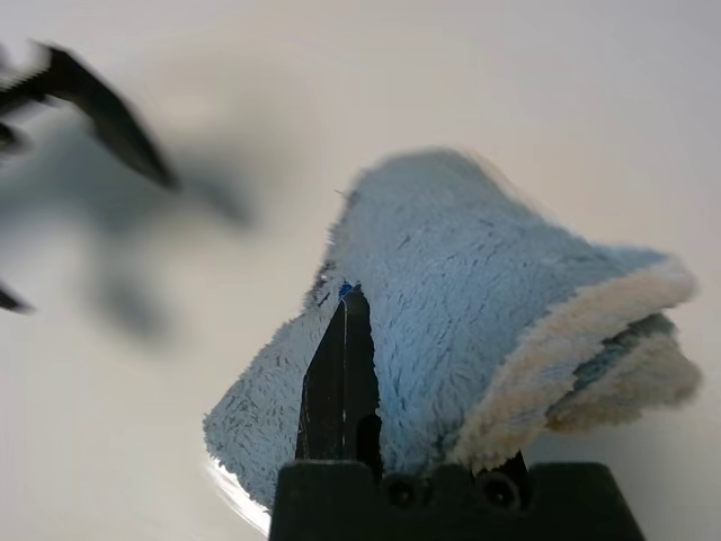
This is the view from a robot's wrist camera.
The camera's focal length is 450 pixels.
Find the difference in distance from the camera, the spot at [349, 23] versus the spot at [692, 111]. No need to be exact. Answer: 8 cm
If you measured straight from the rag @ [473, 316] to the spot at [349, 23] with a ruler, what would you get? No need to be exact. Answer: 31 cm
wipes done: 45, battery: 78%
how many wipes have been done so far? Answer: 45 wipes
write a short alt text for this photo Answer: a wrist camera view of a black gripper at a fuzzy cloth over a pale surface.
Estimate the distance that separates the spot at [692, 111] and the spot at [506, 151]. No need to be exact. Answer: 11 cm
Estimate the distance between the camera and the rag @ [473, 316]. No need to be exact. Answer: 9 cm
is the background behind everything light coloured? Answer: yes, it's pale
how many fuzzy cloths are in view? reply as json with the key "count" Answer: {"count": 1}
